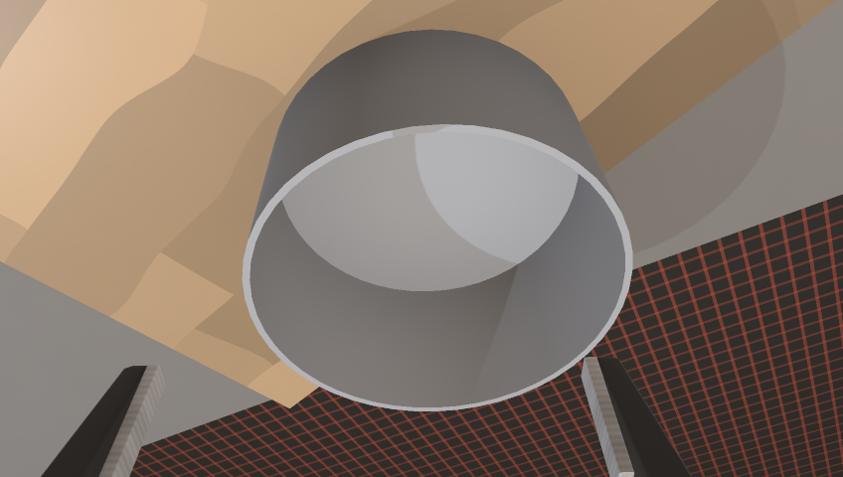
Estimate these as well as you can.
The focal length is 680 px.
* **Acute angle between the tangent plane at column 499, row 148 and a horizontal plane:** 0°
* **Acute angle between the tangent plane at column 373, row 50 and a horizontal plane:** 89°
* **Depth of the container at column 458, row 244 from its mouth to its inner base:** 5.6 centimeters
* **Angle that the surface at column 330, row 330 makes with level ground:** 89°
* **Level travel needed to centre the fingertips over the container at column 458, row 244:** 3.7 centimeters
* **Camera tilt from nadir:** 39°
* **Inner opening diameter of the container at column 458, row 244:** 10.8 centimeters
